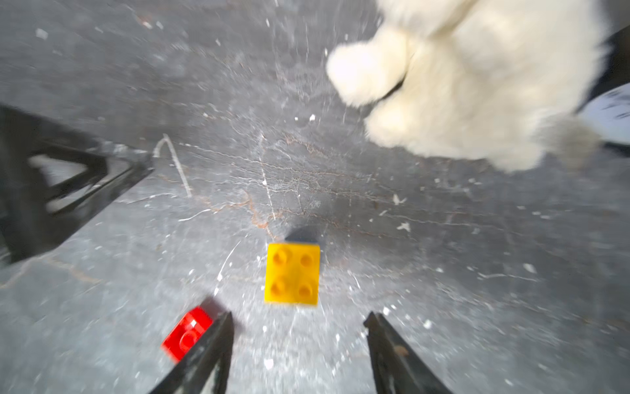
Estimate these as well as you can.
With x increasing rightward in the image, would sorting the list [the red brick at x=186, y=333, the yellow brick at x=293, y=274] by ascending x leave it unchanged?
Yes.
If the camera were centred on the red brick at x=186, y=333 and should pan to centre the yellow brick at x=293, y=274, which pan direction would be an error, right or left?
Left.
